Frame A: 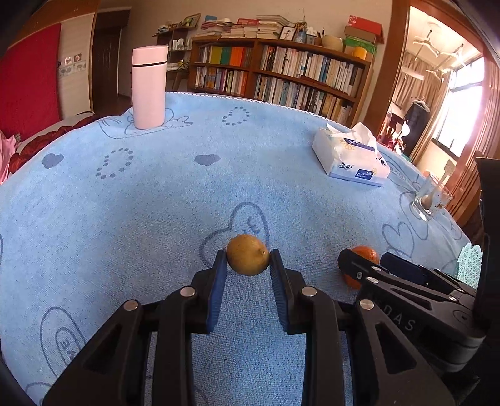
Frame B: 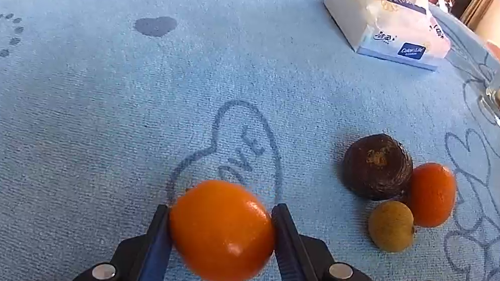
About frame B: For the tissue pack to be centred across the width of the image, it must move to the left.
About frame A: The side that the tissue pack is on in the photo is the right.
